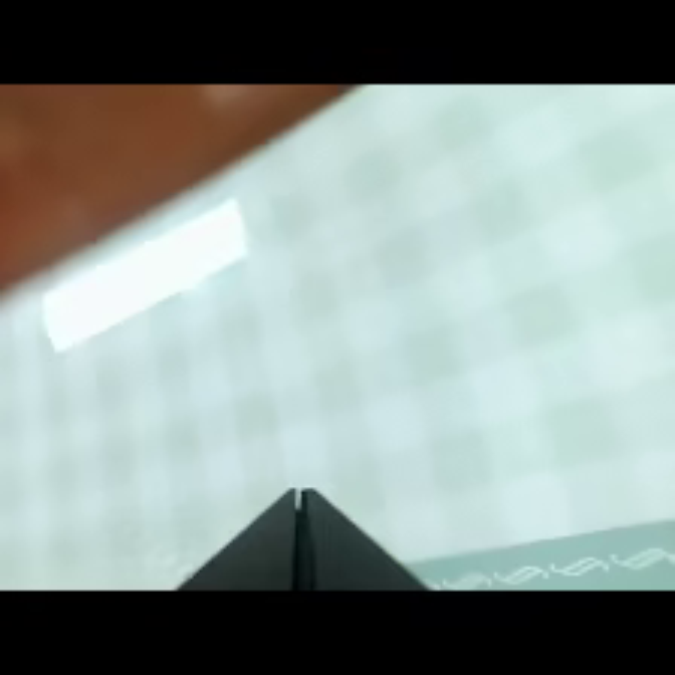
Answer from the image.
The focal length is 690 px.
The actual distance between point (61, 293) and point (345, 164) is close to 34 cm.
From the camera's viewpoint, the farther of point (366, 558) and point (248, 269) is point (248, 269).
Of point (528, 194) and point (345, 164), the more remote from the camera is point (345, 164).
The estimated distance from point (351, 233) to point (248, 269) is 10 cm.
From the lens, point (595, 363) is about 42 cm away.
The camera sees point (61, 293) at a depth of 72 cm.
